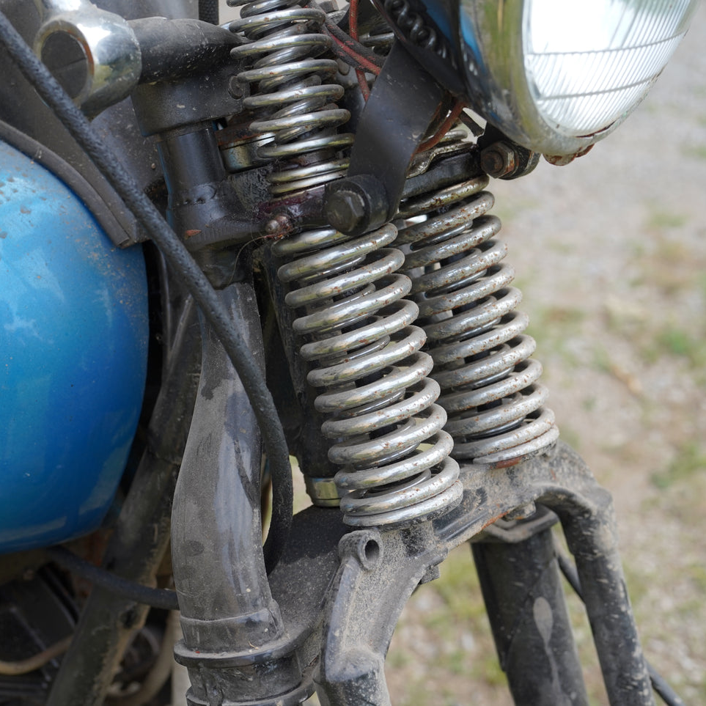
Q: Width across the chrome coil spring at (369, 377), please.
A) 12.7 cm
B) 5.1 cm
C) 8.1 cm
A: B
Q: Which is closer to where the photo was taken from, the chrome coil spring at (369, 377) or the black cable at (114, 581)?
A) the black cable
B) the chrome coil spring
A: B
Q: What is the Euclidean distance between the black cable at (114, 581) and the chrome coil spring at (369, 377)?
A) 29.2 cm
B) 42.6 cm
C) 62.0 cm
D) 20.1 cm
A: D
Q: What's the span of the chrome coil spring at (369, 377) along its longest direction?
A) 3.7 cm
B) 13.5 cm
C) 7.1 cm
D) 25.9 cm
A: B
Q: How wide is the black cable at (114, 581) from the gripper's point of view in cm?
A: 0.8 cm
